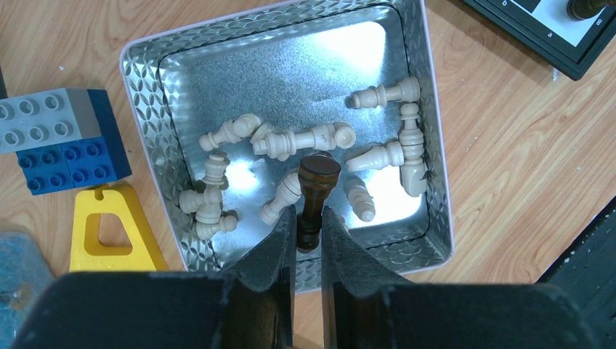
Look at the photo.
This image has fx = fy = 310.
ok so the point at 32,161 and the point at 245,289, which one is further away from the camera in this shot
the point at 32,161

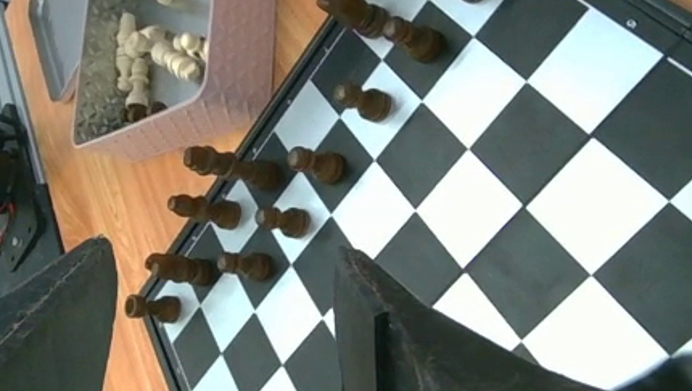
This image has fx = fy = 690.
ok so the point at 605,42 and the point at 160,237, which one is further away from the camera in this shot
the point at 160,237

